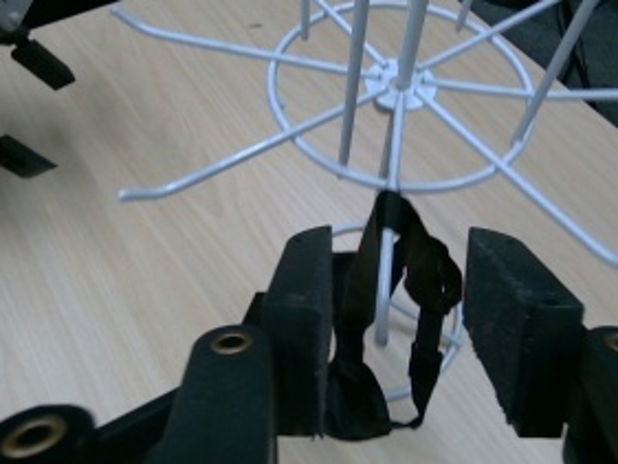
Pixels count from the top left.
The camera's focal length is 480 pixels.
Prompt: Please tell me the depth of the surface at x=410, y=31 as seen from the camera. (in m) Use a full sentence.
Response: The photo places the surface at x=410, y=31 at a depth of 0.160 meters.

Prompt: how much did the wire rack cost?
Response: can't tell from the photo

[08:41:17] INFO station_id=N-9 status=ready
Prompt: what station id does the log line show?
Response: the station id in the log is N-9.

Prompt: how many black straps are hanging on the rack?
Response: just one

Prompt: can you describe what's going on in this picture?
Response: a black two-fingered gripper is reaching toward a looped black strap hanging from one arm of a pale wire rack. the rack has arms spreading out from a central hub with a ring around it, and it stands on a light wood-grain surface. more black hardware is partly visible at the left edge.

